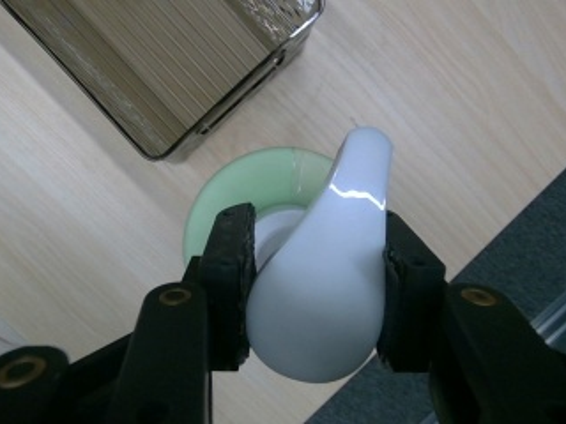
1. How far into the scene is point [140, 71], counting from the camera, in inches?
approx. 12.3 in
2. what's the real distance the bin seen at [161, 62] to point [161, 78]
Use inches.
approx. 0.5 in
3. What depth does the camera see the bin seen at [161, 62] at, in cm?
approx. 31.3 cm
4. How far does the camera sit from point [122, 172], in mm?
approx. 317 mm
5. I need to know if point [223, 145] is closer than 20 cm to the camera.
nope
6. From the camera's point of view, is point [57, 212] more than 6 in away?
yep
